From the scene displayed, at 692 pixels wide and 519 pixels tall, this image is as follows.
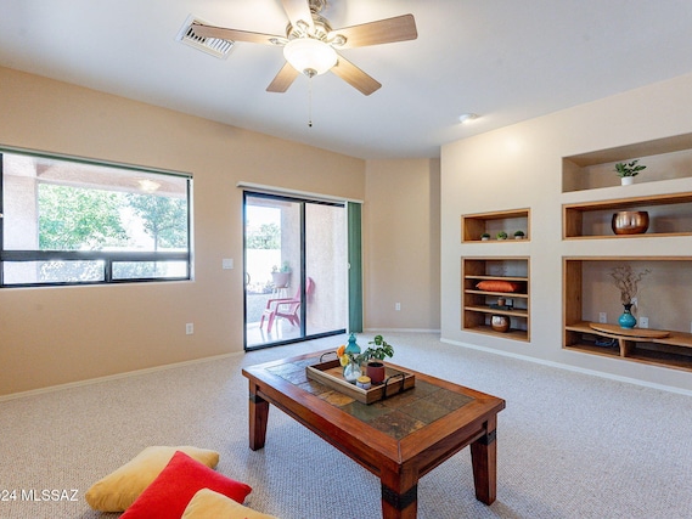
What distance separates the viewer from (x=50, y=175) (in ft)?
10.1

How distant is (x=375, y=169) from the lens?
5.33 m

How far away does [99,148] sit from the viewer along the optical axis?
319cm

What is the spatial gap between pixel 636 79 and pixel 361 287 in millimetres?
3925

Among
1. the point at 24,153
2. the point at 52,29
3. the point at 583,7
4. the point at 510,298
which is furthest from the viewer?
the point at 510,298

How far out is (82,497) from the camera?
5.54 feet

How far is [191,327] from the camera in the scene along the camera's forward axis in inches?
146

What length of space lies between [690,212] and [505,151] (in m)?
1.82

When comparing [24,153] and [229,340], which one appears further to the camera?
[229,340]

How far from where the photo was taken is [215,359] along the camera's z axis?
385 centimetres

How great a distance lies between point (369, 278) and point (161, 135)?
335 centimetres

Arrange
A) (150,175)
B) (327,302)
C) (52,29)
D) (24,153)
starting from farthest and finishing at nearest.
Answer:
(327,302), (150,175), (24,153), (52,29)

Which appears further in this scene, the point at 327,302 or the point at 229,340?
the point at 327,302

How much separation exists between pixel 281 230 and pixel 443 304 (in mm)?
2430

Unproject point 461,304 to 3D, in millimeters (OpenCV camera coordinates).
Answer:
(1525, 590, 4298)

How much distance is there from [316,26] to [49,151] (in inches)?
101

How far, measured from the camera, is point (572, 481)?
168cm

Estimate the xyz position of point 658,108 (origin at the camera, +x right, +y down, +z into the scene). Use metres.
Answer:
(2.75, -1.33, 2.80)

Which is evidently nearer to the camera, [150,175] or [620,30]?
[620,30]

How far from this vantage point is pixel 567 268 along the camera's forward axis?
11.3 feet

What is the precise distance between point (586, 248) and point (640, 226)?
47 centimetres

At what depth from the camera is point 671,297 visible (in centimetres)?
311

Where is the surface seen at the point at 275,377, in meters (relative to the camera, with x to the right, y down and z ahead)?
(-0.40, 0.69, 1.96)
